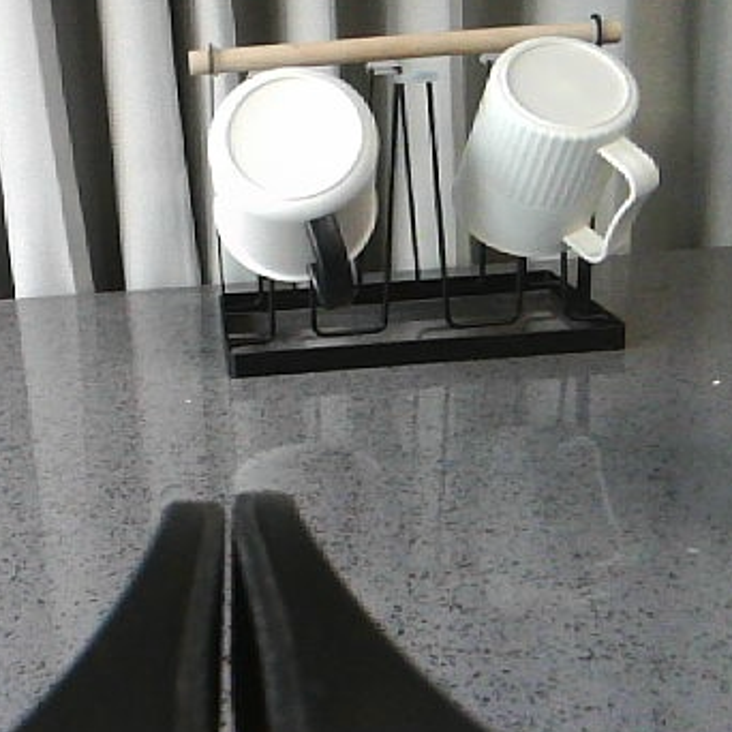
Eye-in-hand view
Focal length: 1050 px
Tell me the width of the cup seen at x=559, y=101 in the real world.
Approximately 0.099 meters

How far off is the cup seen at x=559, y=101 from whoever took this picture?
Approximately 0.546 meters

